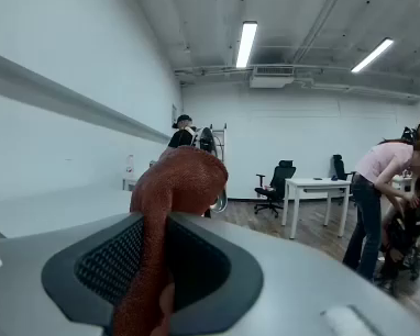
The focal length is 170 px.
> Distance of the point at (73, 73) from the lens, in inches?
27.8 in
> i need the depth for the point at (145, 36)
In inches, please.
66.0 in
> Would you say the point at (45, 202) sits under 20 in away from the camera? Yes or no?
No
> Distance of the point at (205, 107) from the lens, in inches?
147.2 in
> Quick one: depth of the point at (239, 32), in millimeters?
2286 mm
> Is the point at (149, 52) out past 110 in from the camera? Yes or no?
No
